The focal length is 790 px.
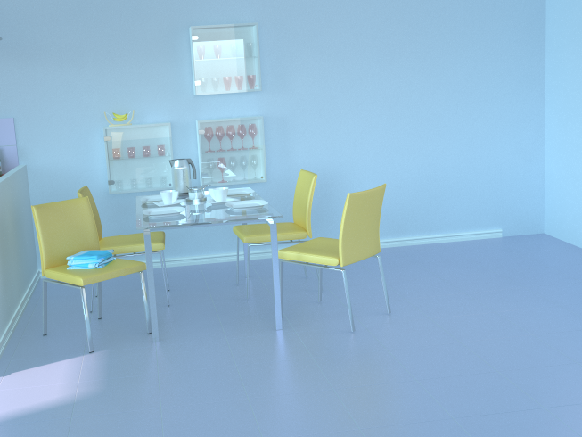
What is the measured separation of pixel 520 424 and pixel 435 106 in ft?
10.8

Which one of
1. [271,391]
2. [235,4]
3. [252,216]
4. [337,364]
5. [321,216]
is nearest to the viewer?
[271,391]

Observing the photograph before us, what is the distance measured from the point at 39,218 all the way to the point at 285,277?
1723 mm

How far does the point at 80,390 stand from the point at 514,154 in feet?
12.6

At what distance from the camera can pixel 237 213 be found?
13.4 feet

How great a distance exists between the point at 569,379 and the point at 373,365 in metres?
0.79

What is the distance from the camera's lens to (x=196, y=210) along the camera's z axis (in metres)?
4.25

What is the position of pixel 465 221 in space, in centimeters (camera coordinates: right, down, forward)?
(129, 2, 596)

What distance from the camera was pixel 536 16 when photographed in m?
5.81

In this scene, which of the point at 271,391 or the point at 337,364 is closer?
the point at 271,391

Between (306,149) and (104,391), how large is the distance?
2.77 m

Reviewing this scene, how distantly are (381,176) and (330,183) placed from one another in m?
0.38

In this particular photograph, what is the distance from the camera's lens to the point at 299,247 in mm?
4196

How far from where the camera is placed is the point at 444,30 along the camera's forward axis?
18.7 ft

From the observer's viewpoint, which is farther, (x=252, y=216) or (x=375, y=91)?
(x=375, y=91)

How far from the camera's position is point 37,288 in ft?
16.8

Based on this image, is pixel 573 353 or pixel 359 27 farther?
pixel 359 27

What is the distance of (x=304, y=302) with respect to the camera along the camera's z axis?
178 inches

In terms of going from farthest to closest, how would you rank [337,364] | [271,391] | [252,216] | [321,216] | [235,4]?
[321,216] → [235,4] → [252,216] → [337,364] → [271,391]

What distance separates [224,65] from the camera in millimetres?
5278

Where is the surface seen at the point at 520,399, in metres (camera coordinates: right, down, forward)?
(0.87, 0.69, 3.08)

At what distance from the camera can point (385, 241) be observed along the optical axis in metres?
5.85

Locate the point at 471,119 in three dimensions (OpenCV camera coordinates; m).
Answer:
(1.30, -0.71, 5.84)
